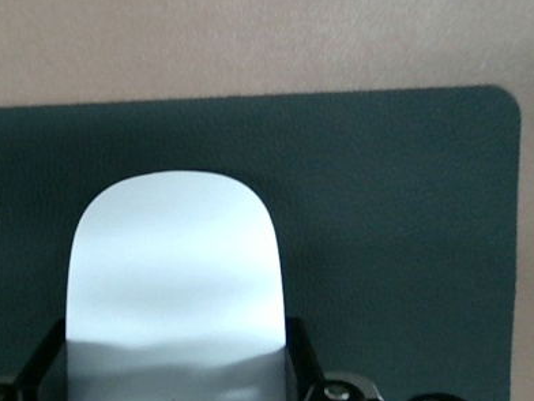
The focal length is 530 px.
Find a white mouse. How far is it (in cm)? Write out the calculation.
Position in the image: (176, 299)
Edge pixels: (66, 317), (285, 317)
Apparent size = 285 - 66 = 219 px
Real size ≈ 5.6 cm
Distance from the camera = focal length × real size / apparent size = 530 × 5.6 / 219 = 13.6 cm
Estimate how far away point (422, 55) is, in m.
0.155
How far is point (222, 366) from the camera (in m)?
0.132
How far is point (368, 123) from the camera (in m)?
0.158
